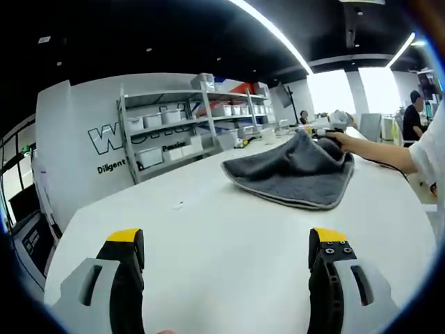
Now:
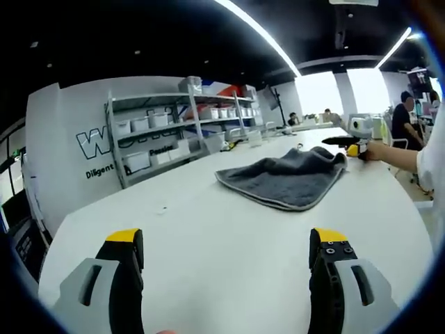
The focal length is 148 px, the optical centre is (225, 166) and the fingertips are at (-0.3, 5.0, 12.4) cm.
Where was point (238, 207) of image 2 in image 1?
[249, 205]
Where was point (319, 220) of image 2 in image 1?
[335, 220]
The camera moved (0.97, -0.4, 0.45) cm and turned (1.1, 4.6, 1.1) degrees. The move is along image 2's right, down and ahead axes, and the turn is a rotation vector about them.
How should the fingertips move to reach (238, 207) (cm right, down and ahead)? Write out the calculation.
Same point in image 1: (249, 205)
Lens distortion: small
Without the rotation = (249, 205) rotated by (-1.1, -4.6, -1.1) degrees = (238, 207)
Parallax in x = 238 − 238 = 0 px, too small to triangulate
Depth ≈ 31.5 cm
Right of the camera ≈ 2.8 cm
Down from the camera ≈ 8.9 cm
Offset = (right, down, depth) − fingertips = (2.8, 8.9, 31.5) − (-0.3, 5.0, 12.4) = (3.1, 3.9, 19.1) cm
Is that point where the fingertips would close? no
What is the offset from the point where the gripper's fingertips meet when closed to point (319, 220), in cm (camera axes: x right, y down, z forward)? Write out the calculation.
Same point in image 1: (335, 220)
Lens distortion: too large to triangulate
Depth ≈ 19.0 cm
Right of the camera ≈ 15.1 cm
Down from the camera ≈ 8.8 cm
Offset = (right, down, depth) − fingertips = (15.1, 8.8, 19.0) − (-0.3, 5.0, 12.4) = (15.4, 3.8, 6.6) cm
Is that point where the fingertips would close? no
